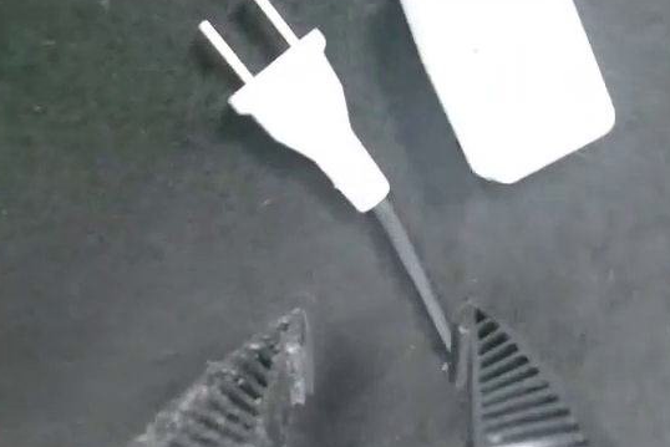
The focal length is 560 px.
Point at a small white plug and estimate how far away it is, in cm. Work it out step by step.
Location: (295, 100)
Endpoints: (257, 120), (340, 83)
Span in the image = √((340 − 257)² + (120 − 83)²) = 91 px
True span ≈ 2.0 cm
Depth = focal length × true span / span in the image = 560 × 2.0 / 91 = 12.3 cm
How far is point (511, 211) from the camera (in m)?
0.149
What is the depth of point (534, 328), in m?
0.160
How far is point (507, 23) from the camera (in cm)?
11.6
